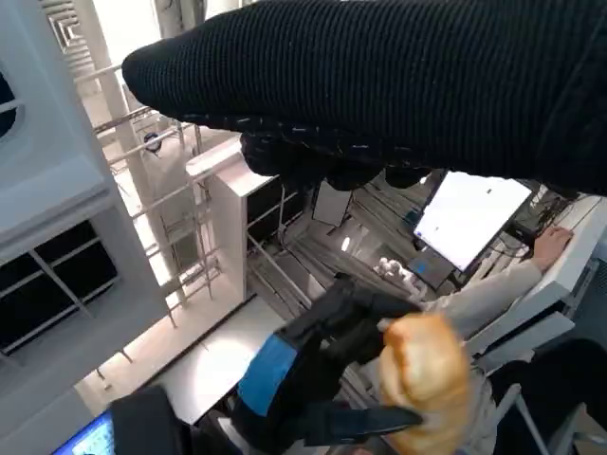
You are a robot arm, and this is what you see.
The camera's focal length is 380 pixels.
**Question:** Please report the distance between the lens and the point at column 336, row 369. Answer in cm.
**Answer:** roughly 24.6 centimeters

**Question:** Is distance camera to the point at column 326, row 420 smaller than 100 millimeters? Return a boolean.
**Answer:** false

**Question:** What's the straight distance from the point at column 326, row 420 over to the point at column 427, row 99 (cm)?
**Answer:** roughly 20.0 centimeters

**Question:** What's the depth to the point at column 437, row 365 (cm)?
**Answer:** roughly 19.6 centimeters

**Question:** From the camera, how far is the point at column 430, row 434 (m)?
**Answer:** roughly 0.202 meters

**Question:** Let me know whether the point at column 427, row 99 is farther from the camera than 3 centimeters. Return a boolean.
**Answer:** true

